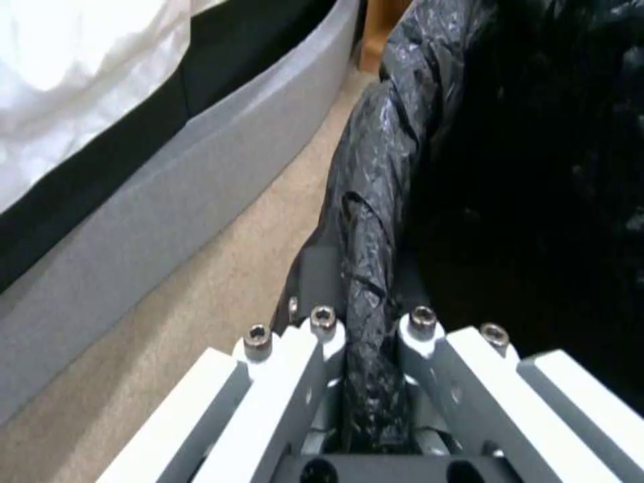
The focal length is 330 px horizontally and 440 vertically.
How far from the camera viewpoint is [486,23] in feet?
0.539

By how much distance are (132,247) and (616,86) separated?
0.558m

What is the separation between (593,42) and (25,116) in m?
0.399

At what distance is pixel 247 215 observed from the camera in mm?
702

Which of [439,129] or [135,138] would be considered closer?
[439,129]

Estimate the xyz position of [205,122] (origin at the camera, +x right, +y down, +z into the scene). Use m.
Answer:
(-0.202, -0.151, 0.553)

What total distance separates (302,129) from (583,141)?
2.181 ft

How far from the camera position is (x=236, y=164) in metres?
0.630

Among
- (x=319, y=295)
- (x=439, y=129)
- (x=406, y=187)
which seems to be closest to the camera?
(x=319, y=295)

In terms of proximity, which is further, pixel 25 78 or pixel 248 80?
pixel 248 80

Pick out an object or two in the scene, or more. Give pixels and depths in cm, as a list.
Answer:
- black plastic bag (376, 201): 11.8 cm

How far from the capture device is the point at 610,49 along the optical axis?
154mm

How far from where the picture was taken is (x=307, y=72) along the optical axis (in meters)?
0.726

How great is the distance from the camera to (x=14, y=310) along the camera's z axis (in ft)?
1.249

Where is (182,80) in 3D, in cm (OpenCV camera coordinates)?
(-21.6, -18.3, 49.2)

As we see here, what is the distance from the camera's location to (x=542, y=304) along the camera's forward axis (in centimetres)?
21.8

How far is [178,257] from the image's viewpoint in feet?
1.951

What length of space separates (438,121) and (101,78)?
0.323 m
